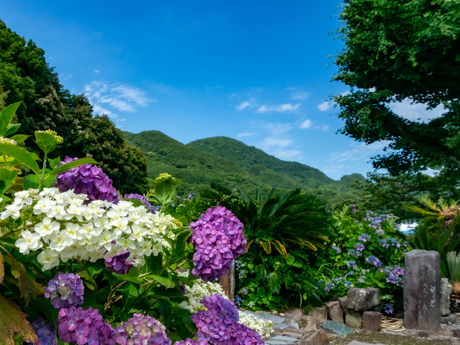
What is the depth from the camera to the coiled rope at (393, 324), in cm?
426.2
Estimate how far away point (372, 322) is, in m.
4.06
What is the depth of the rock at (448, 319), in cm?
447.7
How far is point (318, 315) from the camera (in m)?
4.21
